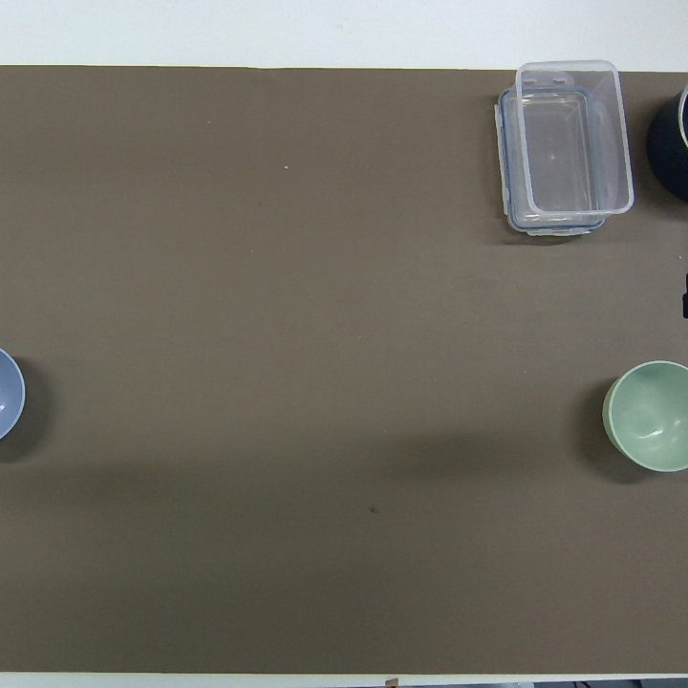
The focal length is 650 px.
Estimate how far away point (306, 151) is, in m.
0.89
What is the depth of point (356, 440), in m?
0.84
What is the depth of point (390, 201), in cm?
88.1
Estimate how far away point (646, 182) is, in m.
0.88
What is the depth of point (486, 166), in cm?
88.5
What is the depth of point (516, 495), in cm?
84.0
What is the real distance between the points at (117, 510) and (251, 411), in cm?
21.4
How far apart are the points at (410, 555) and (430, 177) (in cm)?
49.8
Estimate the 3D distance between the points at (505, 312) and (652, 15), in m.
0.48
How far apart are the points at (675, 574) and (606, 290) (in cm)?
36.8
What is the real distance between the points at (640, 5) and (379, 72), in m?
0.38
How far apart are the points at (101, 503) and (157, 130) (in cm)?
50.1
